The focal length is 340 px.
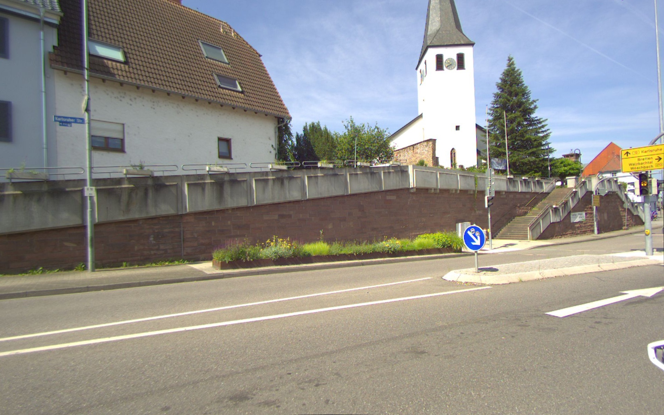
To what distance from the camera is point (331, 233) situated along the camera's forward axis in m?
15.9

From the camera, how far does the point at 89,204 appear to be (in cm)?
954

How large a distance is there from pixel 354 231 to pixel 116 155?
10.8 metres

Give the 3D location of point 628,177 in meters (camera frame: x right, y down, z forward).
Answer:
(46.21, -4.86, 53.55)

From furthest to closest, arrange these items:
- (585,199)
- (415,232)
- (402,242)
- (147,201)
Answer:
(585,199), (415,232), (402,242), (147,201)

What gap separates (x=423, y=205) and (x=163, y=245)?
14.9 m

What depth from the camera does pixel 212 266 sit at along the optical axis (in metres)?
10.3

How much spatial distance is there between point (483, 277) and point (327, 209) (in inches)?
349

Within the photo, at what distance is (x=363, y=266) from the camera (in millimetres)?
11332

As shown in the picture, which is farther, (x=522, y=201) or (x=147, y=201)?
(x=522, y=201)

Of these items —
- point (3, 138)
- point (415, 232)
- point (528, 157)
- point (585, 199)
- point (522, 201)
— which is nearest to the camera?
point (3, 138)

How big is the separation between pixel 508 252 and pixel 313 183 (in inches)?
375

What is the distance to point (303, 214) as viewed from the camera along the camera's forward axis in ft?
48.8

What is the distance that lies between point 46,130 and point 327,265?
11.1 m

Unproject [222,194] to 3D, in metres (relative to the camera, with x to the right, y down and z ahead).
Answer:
(-4.02, -0.52, 12.20)

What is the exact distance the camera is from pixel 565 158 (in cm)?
4431

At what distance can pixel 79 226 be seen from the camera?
31.4 ft

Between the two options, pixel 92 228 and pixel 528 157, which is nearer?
pixel 92 228

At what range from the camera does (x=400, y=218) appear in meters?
19.3

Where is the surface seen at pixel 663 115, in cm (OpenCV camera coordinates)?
(1578, -436, 1635)

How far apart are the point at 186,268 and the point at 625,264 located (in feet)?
43.8

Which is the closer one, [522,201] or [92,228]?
[92,228]

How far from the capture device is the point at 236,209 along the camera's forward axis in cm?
1275
